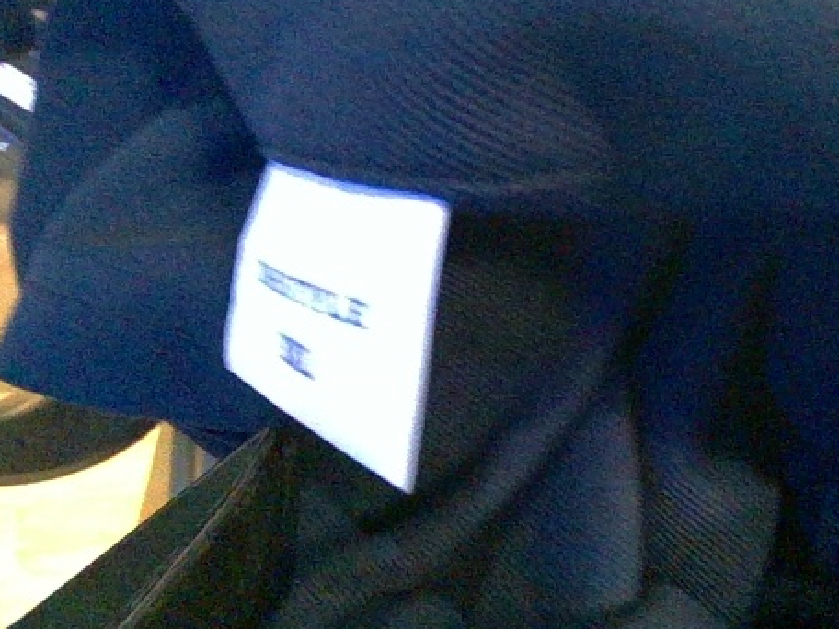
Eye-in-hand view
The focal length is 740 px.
The sideways direction that takes the gripper toward the white tag near (335, 311) is left.
The white tag near (335, 311), when compared with the garment near (694, 157) in the photo, sits on the left.
Sliding the garment near (694, 157) over to the white tag near (335, 311) would move it in the image in this vertical direction: down.
